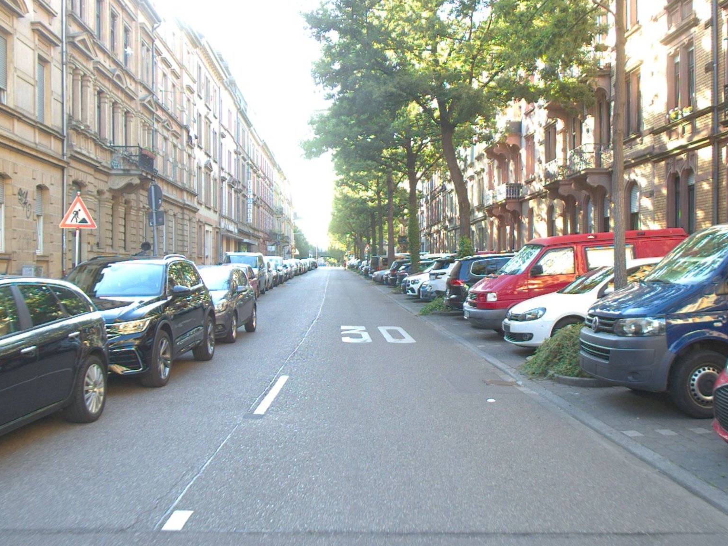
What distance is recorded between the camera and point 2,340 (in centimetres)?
621

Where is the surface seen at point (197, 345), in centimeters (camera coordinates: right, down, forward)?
(-248, 103, 1152)

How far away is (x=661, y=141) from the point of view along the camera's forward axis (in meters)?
25.4

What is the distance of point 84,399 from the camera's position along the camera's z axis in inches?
293

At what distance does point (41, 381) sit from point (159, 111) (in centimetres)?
3496

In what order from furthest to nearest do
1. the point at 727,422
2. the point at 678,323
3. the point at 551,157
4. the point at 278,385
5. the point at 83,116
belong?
1. the point at 551,157
2. the point at 83,116
3. the point at 278,385
4. the point at 678,323
5. the point at 727,422

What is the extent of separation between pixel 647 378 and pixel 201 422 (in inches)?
176

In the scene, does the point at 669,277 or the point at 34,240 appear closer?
the point at 669,277

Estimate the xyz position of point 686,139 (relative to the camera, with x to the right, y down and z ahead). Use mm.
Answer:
(9876, -3881, 23486)

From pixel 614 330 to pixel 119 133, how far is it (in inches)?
1096

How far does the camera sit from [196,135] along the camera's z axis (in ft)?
165

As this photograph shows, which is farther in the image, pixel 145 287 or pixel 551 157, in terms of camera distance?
pixel 551 157

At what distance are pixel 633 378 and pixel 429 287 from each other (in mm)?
17980

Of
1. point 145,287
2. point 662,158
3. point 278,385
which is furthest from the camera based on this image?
point 662,158

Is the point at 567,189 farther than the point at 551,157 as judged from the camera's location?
No

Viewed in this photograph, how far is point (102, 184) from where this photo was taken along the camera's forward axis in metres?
29.7

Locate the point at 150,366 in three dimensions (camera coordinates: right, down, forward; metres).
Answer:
(-2.59, 1.08, 9.34)

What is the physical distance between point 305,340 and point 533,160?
29.4m

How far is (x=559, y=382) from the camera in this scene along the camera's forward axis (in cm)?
998

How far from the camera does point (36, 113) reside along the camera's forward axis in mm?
23136

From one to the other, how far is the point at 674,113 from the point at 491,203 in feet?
79.6

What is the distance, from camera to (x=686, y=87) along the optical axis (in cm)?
2395

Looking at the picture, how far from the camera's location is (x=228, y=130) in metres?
65.6
